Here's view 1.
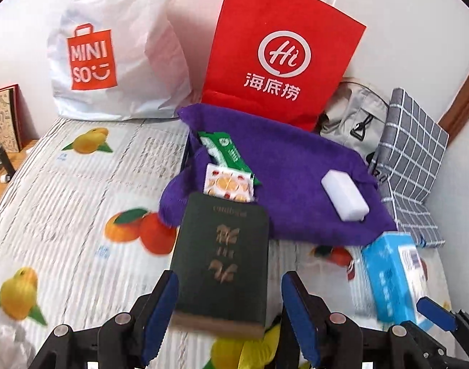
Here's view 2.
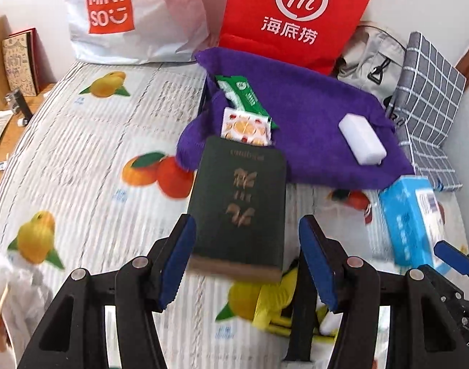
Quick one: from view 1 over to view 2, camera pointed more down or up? Down
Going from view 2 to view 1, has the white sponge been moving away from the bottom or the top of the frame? The top
